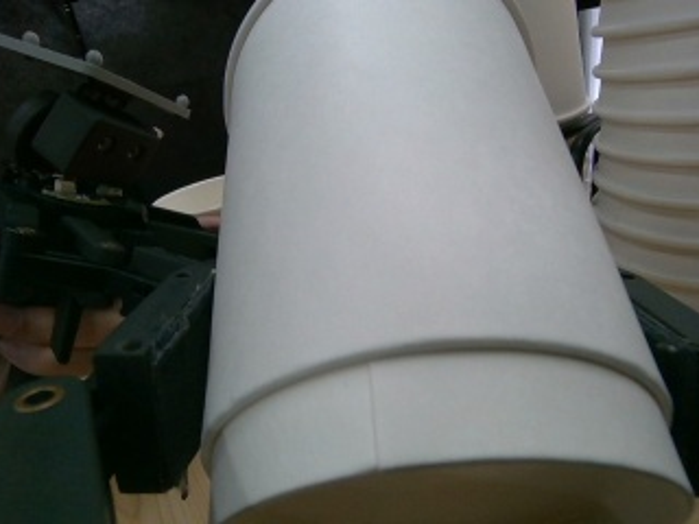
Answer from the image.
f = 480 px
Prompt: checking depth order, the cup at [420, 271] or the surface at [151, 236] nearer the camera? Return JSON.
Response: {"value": "cup at [420, 271]"}

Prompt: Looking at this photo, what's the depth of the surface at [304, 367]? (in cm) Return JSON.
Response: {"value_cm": 5.4}

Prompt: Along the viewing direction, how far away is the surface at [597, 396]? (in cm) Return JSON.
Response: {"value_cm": 5.2}

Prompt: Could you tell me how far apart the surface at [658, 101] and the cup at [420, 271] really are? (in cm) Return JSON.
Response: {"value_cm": 14.4}

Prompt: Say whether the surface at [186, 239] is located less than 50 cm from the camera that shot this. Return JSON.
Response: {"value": true}

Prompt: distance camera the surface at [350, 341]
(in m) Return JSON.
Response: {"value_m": 0.053}

